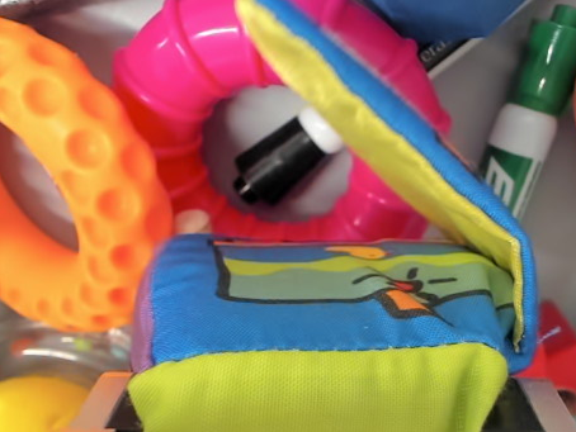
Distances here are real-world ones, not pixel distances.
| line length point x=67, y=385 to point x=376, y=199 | 10.8 cm. |
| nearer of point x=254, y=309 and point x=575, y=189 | Point x=254, y=309. |
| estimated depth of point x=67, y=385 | 19.8 cm. |
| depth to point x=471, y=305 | 9.8 cm. |
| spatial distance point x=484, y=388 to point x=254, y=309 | 3.5 cm. |
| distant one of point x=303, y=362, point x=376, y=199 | Point x=376, y=199. |
